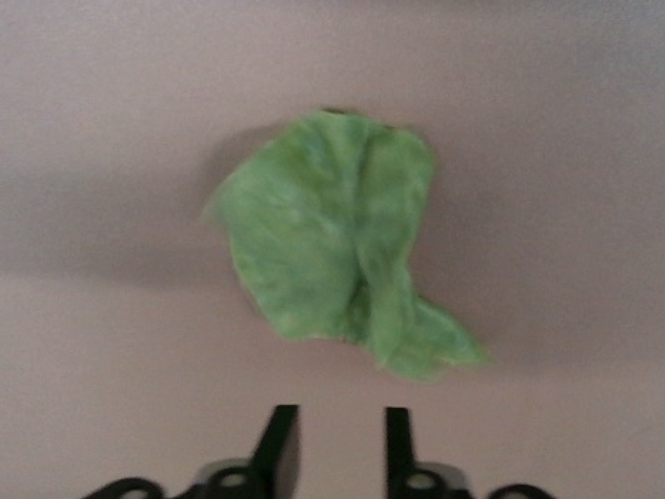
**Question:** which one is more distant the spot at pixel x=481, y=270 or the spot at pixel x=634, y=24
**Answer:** The spot at pixel x=481, y=270

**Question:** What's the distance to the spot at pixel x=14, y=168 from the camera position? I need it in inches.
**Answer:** 8.7 in

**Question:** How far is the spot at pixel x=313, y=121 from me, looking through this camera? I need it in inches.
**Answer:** 8.1 in

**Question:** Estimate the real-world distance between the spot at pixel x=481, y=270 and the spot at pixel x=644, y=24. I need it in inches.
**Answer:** 4.6 in

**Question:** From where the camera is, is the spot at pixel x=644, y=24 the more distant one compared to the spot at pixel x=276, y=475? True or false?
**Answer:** True

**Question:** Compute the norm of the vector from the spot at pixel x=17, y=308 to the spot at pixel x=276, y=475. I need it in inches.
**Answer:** 7.0 in

